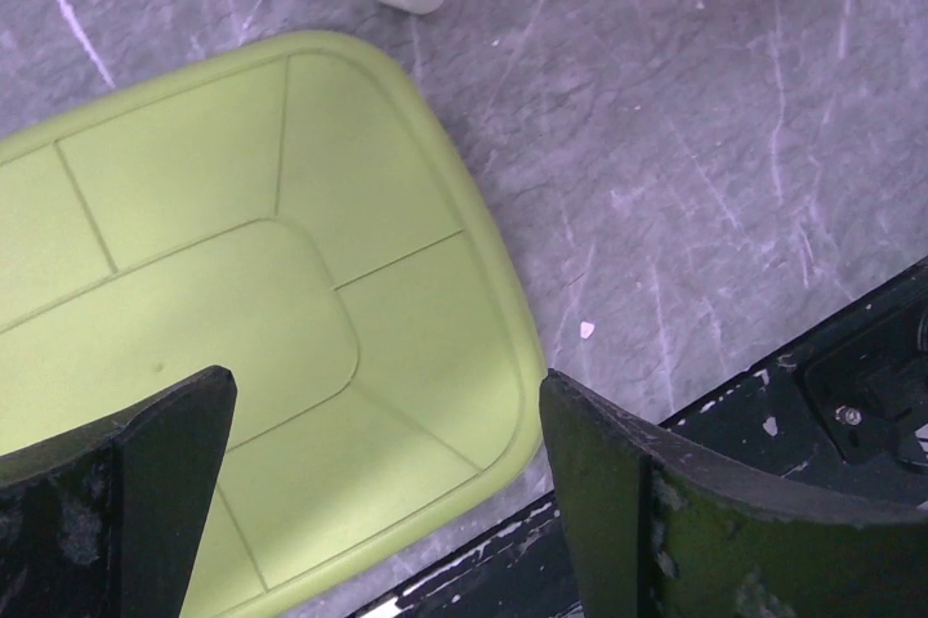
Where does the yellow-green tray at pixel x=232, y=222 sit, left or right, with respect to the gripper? Left
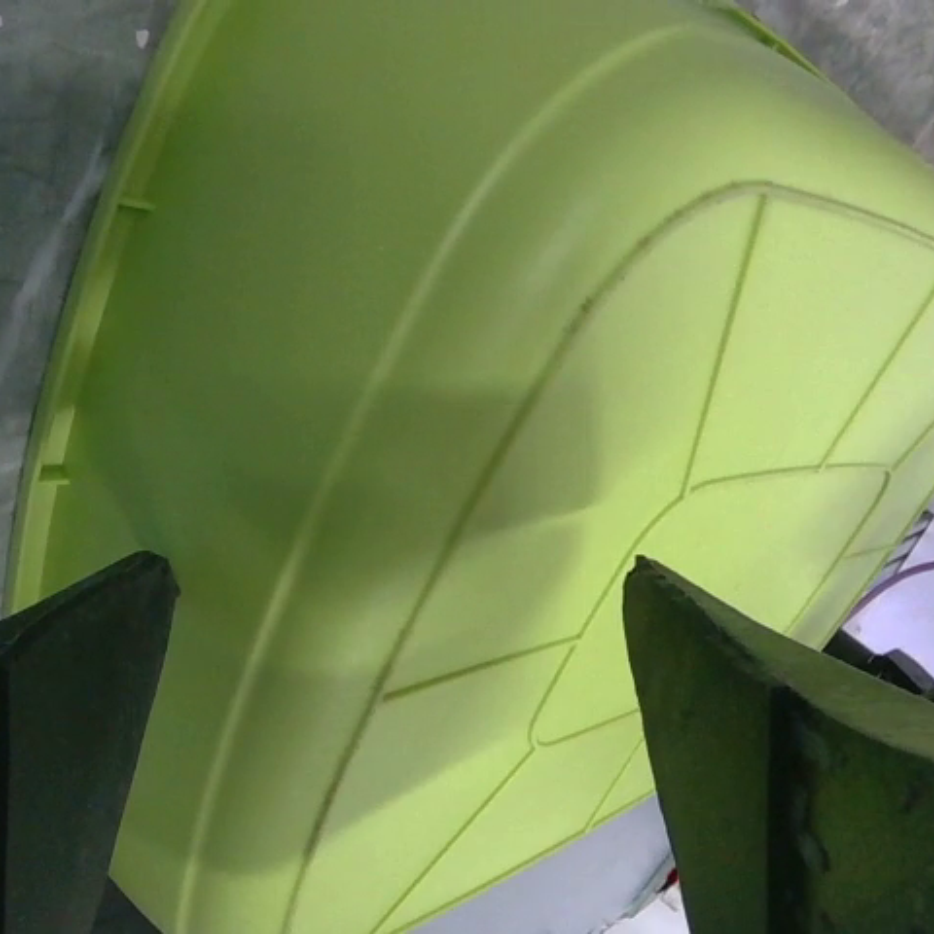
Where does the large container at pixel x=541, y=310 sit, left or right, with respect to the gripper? Right
